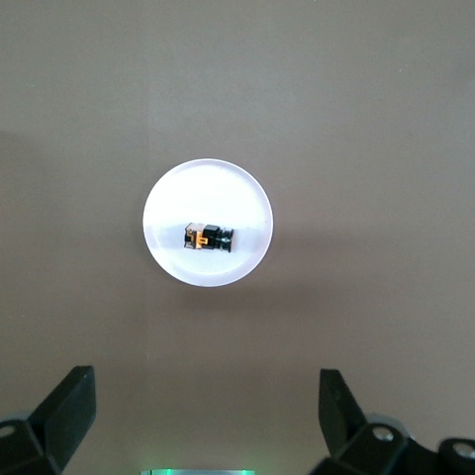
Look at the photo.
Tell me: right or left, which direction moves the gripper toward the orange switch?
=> Left
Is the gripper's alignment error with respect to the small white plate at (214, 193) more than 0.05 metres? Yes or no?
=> Yes
